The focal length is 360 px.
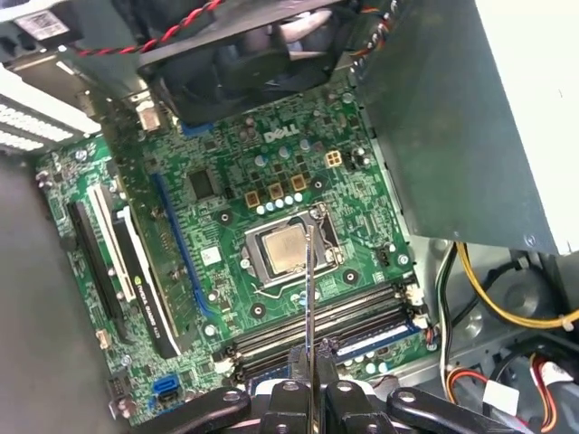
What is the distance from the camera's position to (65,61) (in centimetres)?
16.5

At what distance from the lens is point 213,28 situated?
0.419 ft

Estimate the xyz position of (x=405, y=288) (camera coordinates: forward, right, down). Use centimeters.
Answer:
(27.1, 8.9, 5.1)

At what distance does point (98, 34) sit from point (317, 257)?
19.2 centimetres

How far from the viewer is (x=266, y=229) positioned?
0.883 feet

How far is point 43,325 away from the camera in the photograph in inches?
8.84

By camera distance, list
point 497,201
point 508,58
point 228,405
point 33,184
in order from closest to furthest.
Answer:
point 228,405, point 508,58, point 497,201, point 33,184

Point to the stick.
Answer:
[308, 299]

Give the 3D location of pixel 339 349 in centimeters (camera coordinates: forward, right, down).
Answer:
(26.1, 3.8, 9.3)

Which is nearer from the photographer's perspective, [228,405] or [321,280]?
[228,405]

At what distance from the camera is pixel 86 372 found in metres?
0.246

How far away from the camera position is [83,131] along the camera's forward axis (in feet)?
0.832

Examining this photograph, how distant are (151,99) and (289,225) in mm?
130

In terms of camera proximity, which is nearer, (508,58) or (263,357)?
(508,58)

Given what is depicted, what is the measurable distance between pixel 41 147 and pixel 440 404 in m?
0.286

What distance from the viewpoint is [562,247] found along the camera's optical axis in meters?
0.138

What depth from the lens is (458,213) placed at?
0.205 meters

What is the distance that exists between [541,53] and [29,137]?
0.282m

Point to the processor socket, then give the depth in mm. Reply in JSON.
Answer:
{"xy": [285, 249], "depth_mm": 269}
